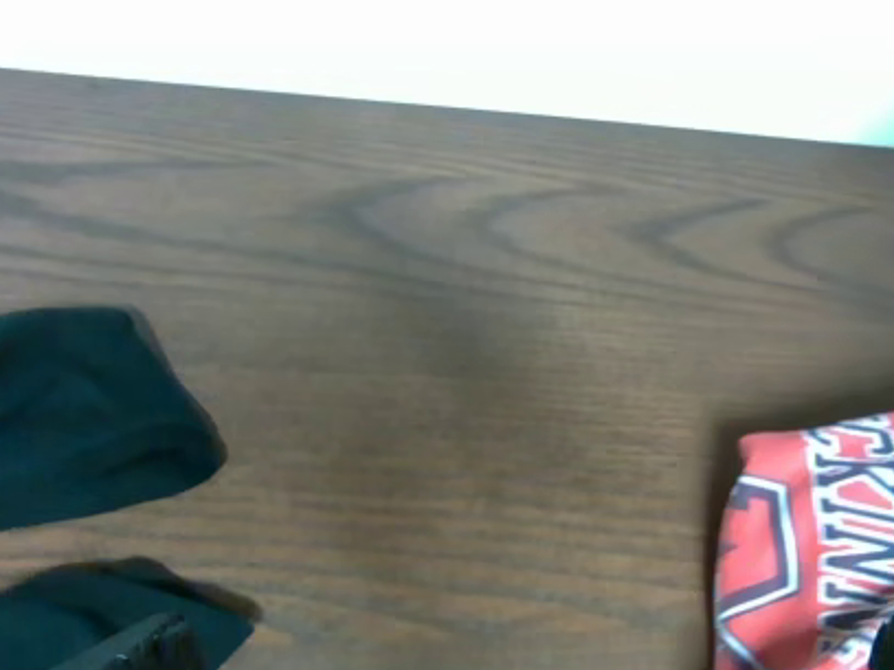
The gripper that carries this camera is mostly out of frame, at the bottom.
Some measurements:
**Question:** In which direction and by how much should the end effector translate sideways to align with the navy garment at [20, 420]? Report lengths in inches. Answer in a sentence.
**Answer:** Laterally, the navy garment at [20, 420] lies away from the gripper tips by 9 in to the left.

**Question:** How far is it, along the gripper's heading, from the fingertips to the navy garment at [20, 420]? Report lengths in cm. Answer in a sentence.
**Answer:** Looking down the gripper's axis, the fingertips are behind the navy garment at [20, 420] by 22 cm.

